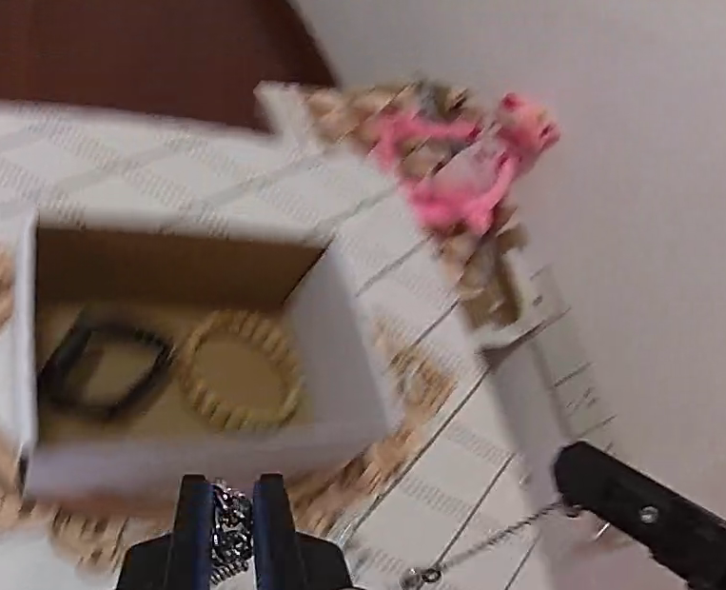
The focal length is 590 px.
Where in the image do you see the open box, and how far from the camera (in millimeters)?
[194, 453], 231 millimeters

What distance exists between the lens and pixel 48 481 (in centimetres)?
21.7

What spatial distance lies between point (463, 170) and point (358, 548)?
2.339 ft

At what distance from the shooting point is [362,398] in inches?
12.37

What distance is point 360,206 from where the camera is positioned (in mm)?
502

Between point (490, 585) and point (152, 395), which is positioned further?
point (490, 585)

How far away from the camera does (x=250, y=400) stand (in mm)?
332

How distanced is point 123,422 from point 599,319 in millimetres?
736

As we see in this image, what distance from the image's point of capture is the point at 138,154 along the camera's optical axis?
400 millimetres

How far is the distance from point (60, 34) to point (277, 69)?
574 millimetres

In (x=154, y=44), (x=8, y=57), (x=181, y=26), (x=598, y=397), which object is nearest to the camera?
(x=598, y=397)

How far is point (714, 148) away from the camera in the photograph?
2.228 ft

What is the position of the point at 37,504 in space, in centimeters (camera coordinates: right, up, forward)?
(-15.2, -10.1, 23.4)

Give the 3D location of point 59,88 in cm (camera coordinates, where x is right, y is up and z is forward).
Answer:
(-59.5, 44.0, 102.4)

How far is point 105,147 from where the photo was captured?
1.268ft

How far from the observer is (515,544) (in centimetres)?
38.5

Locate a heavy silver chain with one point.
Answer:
(230, 530)

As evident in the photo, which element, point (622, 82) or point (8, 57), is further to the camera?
point (8, 57)

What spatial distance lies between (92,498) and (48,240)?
0.435ft
